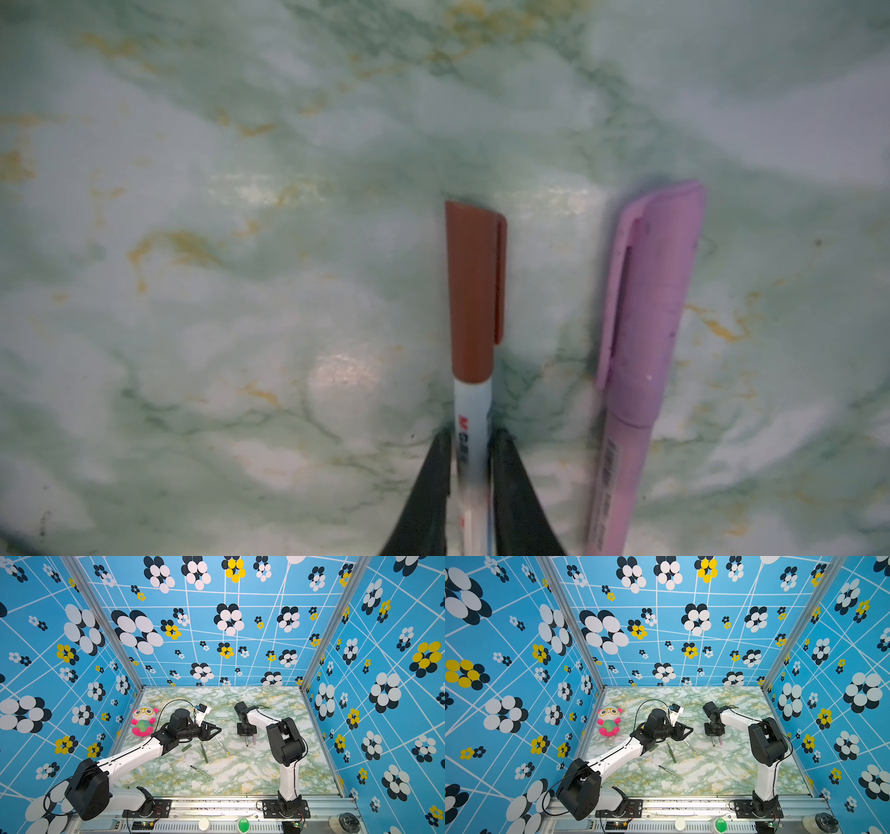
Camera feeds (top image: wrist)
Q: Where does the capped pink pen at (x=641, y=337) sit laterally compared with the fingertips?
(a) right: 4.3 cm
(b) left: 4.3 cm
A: a
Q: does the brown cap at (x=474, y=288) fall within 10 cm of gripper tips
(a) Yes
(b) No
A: a
